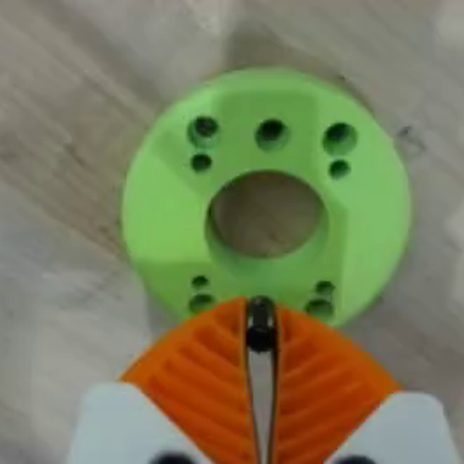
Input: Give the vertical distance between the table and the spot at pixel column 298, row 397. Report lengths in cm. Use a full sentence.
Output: Measured up from the table, the spot at pixel column 298, row 397 is at 9.2 cm.
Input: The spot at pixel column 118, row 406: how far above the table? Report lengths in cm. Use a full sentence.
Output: The spot at pixel column 118, row 406 is 10.1 cm above the table.
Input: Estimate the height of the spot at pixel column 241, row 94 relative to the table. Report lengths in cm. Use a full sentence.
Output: Relative to the table, the height of the spot at pixel column 241, row 94 is 2.1 cm.
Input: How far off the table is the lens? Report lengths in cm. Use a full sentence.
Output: The camera is 19.9 cm above the table.
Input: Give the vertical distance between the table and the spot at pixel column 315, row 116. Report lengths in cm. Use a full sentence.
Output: Relative to the table, the height of the spot at pixel column 315, row 116 is 2.1 cm.
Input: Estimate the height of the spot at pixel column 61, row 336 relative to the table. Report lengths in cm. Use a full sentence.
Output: Measured up from the table, the spot at pixel column 61, row 336 is at 0.0 cm.
